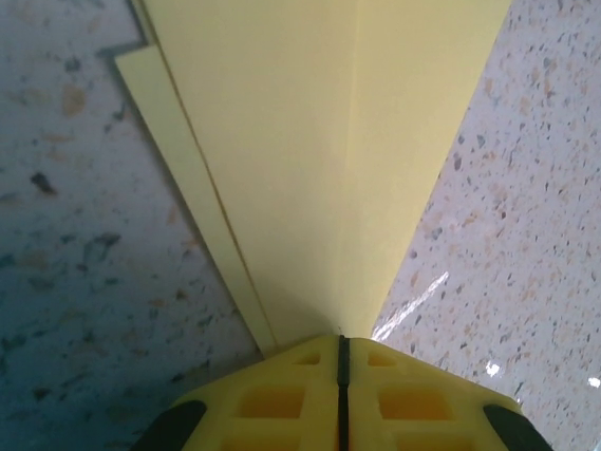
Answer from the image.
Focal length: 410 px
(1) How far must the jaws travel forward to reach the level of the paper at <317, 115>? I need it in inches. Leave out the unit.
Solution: 0.4
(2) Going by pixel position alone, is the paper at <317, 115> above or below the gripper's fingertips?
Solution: above
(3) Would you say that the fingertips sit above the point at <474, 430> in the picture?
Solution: yes
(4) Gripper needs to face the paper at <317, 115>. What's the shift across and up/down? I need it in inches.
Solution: 0.2 to the left, 2.1 up
